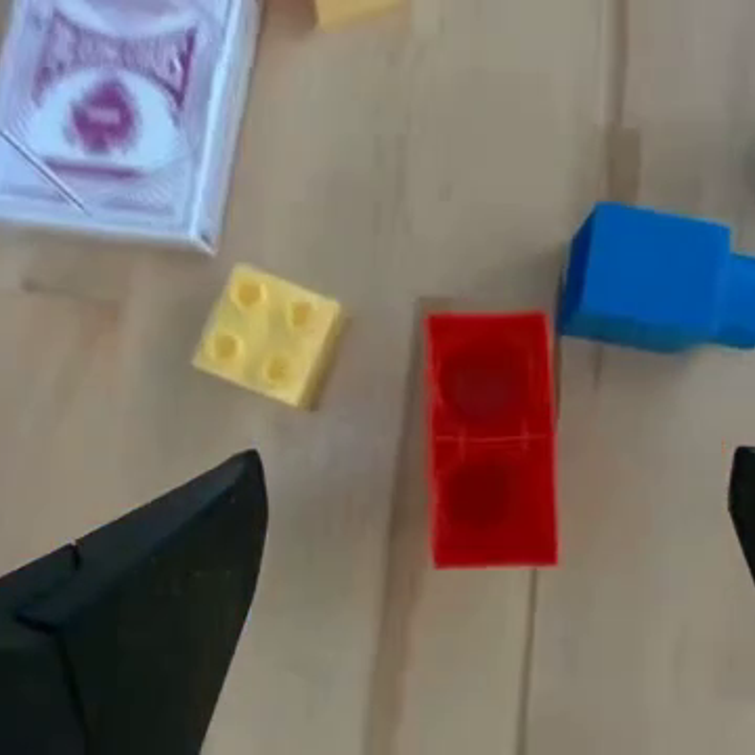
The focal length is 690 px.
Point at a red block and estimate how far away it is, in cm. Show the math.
Pixel: (489, 439)
Edges: (487, 314), (493, 568)
Span in pixels = √((493 - 487)² + (568 - 314)²) = 254 px
Physical span ≈ 6.3 cm
Depth = focal length · physical span / span in pixels = 690 · 6.3 / 254 = 17.1 cm
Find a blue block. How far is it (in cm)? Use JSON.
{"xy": [665, 282], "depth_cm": 18.3}
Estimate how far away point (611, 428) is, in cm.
20.9
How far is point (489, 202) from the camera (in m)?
0.217
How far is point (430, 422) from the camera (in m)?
0.170
